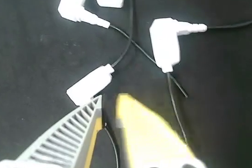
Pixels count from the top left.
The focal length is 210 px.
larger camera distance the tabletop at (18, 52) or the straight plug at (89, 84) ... tabletop
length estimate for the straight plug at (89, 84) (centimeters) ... 5.7
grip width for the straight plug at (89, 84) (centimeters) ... 2.3
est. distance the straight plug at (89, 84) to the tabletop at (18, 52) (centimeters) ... 10.9
